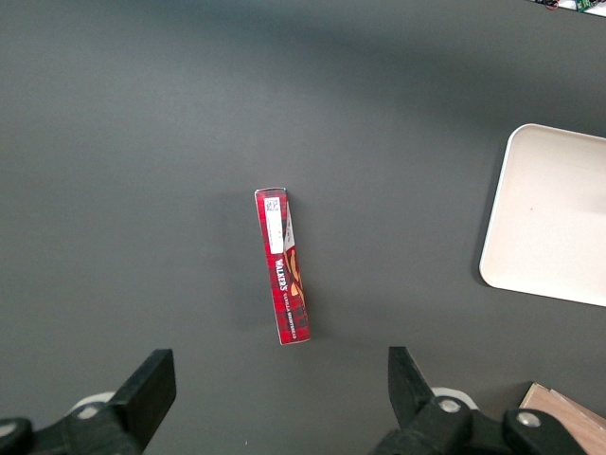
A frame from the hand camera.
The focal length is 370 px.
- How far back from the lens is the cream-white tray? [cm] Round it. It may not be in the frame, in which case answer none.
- 59 cm
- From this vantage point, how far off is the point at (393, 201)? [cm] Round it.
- 58 cm
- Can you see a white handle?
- nope
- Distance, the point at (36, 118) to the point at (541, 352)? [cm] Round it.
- 89 cm
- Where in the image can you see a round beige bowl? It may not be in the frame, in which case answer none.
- none
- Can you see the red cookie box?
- yep
